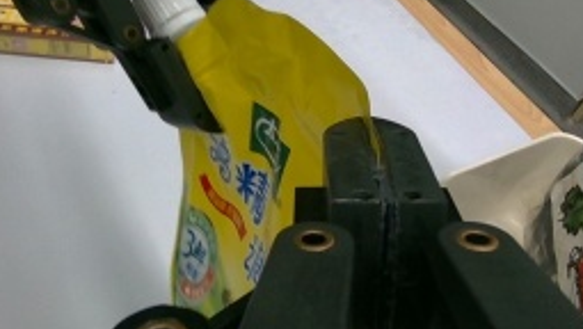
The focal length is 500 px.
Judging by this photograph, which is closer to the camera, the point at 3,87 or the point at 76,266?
the point at 76,266

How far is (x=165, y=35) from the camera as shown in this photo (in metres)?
0.168

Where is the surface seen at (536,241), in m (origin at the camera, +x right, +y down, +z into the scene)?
(0.152, 0.048, 0.304)

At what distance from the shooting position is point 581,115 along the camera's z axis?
1454mm

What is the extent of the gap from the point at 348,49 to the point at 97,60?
23.4 centimetres

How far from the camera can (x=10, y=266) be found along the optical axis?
30.7 cm

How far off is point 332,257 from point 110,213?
29.9 cm

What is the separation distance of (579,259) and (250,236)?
0.182 metres

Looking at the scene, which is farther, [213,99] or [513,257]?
[213,99]

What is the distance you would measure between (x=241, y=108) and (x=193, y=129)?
0.026 metres

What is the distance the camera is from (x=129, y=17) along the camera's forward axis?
0.518 ft

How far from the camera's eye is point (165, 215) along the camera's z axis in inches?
13.56

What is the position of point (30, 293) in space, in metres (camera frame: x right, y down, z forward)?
(-0.149, 0.073, 0.299)

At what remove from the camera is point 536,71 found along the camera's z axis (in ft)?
4.948

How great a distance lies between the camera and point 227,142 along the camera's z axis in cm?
17.7

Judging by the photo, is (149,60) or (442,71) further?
(442,71)

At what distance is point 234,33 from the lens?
0.531 ft

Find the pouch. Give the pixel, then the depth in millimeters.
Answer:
(261, 138), 163 millimeters
